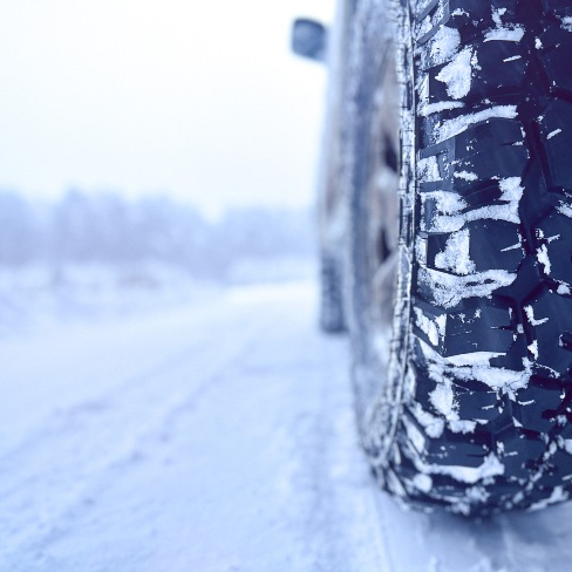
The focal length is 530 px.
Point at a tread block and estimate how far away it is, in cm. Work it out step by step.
Position in the image: (487, 76)
Endpoints: (429, 94), (525, 59)
Size in the image = √((525 - 429)² + (94 - 59)²) = 102 px
Physical size ≈ 7.2 cm
Depth = focal length · physical size / size in the image = 530 · 7.2 / 102 = 37.4 cm
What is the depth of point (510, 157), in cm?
37.3
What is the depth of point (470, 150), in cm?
37.6
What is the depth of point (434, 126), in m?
0.40
